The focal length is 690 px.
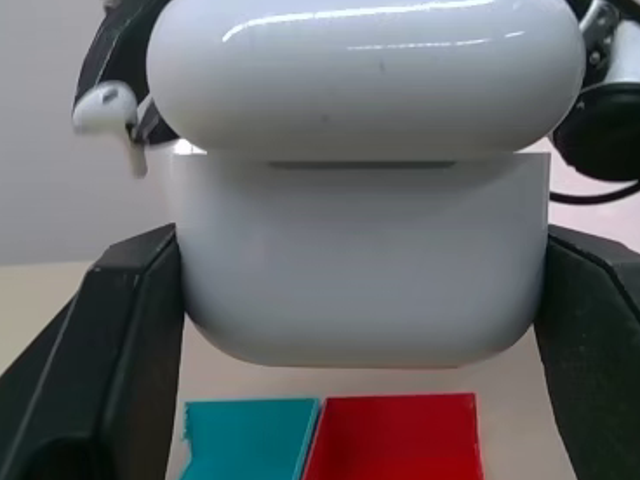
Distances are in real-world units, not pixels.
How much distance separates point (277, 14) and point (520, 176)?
0.116ft

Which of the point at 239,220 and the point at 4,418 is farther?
the point at 239,220

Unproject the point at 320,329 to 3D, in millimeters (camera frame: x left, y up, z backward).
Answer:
(0, -12, -91)

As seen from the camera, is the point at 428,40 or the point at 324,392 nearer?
the point at 428,40

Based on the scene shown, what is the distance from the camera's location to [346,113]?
2.95 inches

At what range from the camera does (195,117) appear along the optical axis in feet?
0.252

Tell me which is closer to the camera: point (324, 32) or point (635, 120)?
point (324, 32)

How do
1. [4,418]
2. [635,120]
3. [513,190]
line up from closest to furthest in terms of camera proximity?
1. [4,418]
2. [513,190]
3. [635,120]

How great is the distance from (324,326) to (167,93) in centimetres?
3.6

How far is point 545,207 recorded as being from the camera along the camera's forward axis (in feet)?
0.289

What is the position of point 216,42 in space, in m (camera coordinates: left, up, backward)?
(0.011, 0.022, -0.073)

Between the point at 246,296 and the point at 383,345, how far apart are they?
0.019 m

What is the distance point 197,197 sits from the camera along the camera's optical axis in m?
0.087

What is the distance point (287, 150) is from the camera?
3.15 inches

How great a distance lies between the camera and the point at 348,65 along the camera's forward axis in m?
0.073

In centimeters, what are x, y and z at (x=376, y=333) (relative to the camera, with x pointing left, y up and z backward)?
(-0.7, -1.2, -9.1)

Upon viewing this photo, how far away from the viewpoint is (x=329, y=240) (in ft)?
0.286

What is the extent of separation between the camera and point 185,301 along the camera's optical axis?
0.095 meters

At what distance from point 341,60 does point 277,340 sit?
0.127ft

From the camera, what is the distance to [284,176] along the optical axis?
0.279ft

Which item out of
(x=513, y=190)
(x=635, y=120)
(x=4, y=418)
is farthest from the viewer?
(x=635, y=120)

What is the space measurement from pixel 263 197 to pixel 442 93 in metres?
0.026

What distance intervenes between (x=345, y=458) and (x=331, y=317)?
0.258 meters
